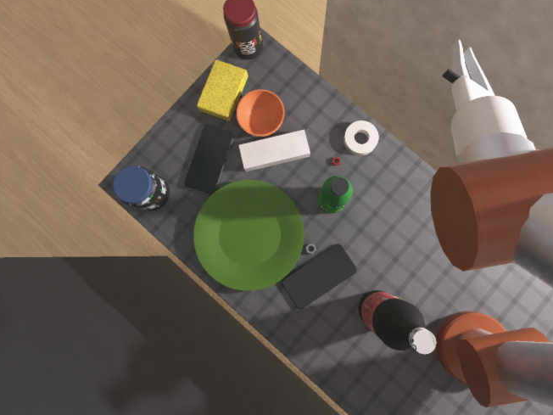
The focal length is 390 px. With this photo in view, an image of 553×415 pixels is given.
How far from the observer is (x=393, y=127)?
1538 mm

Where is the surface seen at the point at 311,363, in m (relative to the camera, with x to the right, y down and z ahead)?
(0.071, 0.316, 0.780)

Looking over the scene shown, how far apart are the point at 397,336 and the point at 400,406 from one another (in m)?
0.300

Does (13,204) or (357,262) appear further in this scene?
(13,204)

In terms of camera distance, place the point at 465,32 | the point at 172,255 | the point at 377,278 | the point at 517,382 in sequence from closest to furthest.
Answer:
the point at 517,382 → the point at 377,278 → the point at 465,32 → the point at 172,255

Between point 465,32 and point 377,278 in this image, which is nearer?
point 377,278

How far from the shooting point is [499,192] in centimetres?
33.1

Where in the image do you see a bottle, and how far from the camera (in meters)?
(395, 322), 0.564 meters

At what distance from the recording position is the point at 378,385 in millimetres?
767

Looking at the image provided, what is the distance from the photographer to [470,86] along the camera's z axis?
18.91 inches

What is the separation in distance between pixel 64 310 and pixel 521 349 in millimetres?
805

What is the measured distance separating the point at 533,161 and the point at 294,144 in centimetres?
51.0

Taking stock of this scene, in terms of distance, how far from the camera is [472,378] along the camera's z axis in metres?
0.637

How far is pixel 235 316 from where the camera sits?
1.690 metres

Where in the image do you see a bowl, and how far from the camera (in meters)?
[260, 113], 0.845 meters

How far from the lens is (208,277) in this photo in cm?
81.3

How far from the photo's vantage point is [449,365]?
0.731m

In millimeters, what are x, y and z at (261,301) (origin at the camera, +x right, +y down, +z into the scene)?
(-31, 194, 800)

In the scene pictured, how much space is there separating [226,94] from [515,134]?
58.0cm

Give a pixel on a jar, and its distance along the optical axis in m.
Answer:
(141, 188), 0.732 m
